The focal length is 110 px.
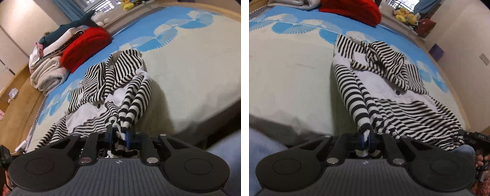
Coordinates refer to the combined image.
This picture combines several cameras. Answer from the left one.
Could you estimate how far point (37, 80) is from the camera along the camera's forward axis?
1.166 metres

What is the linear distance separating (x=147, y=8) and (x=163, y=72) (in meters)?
1.356

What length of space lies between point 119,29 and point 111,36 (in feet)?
0.589

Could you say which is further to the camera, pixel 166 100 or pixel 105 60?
pixel 105 60

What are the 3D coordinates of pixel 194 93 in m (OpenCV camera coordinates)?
(0.195, -0.023, 0.248)

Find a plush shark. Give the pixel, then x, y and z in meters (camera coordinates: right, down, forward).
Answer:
[67, 27], at (-0.583, -0.818, 0.945)

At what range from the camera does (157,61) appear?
0.408m

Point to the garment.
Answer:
[125,68]

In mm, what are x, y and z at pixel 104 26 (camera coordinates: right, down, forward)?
(-202, -987, 1241)

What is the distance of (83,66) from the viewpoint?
984mm

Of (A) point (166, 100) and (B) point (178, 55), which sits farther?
(B) point (178, 55)

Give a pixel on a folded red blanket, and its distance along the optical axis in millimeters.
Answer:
[85,47], 950 millimeters

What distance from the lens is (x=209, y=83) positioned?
0.230m

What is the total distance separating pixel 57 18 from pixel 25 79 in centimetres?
106.6

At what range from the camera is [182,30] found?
433 mm

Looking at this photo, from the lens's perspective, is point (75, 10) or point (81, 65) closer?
point (81, 65)

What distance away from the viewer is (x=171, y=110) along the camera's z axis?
0.876 ft

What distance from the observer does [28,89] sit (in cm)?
113.1

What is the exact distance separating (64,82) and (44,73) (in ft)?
1.049

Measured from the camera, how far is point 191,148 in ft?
0.203
